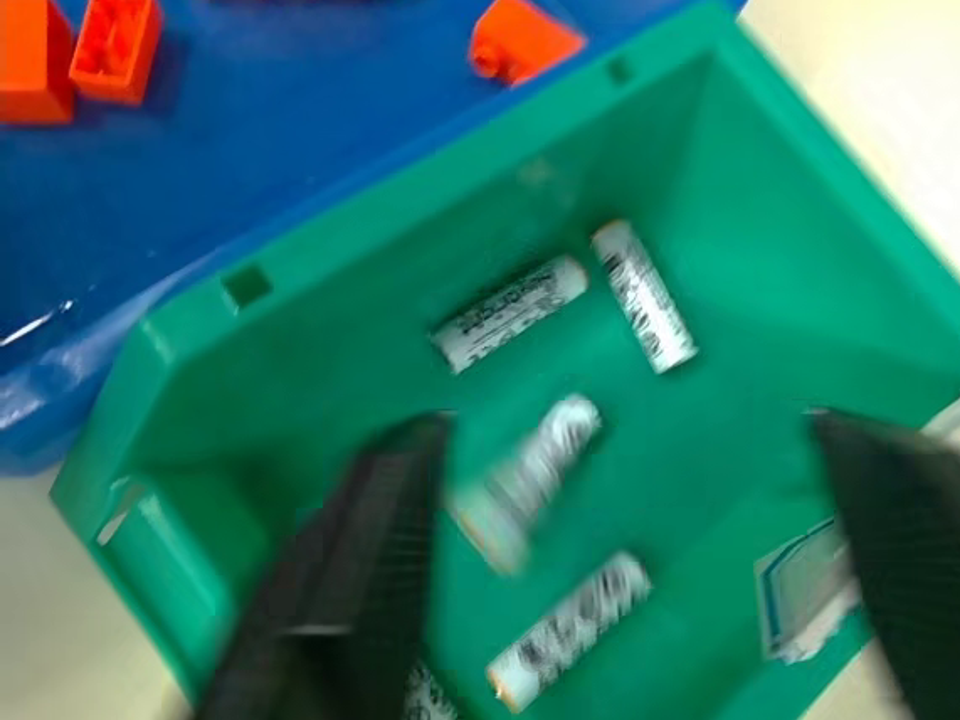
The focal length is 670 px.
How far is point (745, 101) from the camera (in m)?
0.153
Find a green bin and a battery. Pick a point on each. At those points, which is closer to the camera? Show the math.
Green bin: pixel (174, 448), depth: about 12.4 cm
Battery: pixel (532, 663), depth: about 17.6 cm
Comparison: 12.4 < 17.6
Answer: green bin
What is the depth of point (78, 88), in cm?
18.5
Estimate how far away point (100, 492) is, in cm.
11.9
